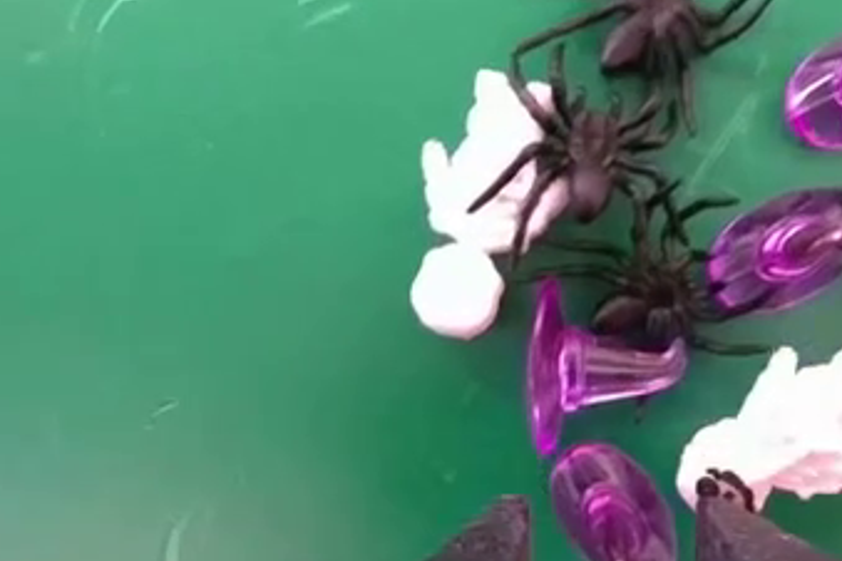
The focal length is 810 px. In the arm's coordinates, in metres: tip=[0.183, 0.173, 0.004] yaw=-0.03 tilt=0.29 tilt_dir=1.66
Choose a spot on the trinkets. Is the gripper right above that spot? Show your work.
Trinkets: at (791, 249)
Spot straight below the gripper: (616, 526)
Offset right in the picture ≈ 0.024 m
Offset up in the picture ≈ 0.039 m
Picture right, in the arm's axes = (cos(yaw), sin(yaw)) = (cos(-0.03), sin(-0.03)) = (1.000, -0.030)
Picture up, in the arm's axes = (-sin(yaw), cos(yaw)) = (0.030, 1.000)
Move = offset right · picture right + offset up · picture up = 0.024 · (1.000, -0.030) + 0.039 · (0.030, 1.000) = (0.025, 0.038) m
New position = tip + move = (0.183, 0.173) + (0.025, 0.038) = (0.208, 0.211) m
Length of the move = √(0.025² + 0.038²) = 0.045 m
Lined up (within 0.02 m)? 0.045 ≥ 0.02, so no
